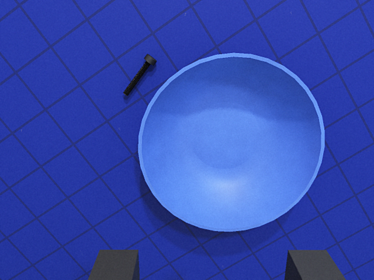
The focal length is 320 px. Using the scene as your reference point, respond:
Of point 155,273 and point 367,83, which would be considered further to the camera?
point 155,273

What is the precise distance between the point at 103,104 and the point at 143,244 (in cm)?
16.1

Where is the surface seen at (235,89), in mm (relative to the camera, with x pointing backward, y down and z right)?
(-304, -48, 46)

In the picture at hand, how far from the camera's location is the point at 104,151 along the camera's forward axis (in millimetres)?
327

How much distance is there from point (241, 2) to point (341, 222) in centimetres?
25.5

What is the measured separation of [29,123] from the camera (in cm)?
31.8

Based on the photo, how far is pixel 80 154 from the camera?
328mm

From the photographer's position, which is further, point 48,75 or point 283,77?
point 48,75

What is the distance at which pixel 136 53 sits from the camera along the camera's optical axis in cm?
30.1

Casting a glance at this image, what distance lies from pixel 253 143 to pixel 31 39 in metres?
0.233

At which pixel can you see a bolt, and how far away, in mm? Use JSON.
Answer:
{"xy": [140, 74], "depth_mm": 299}

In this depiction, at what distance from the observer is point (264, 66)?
0.882 feet

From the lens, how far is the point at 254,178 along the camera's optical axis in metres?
0.327

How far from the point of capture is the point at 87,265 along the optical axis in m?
0.364

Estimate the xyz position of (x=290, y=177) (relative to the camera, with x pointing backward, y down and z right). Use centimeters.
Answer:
(-30.7, 3.6, 9.9)

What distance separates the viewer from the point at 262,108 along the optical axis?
1.023 feet

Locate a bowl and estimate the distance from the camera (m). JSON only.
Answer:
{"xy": [231, 141], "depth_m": 0.323}

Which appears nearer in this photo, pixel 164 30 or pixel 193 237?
pixel 164 30

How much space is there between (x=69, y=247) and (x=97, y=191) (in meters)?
0.077
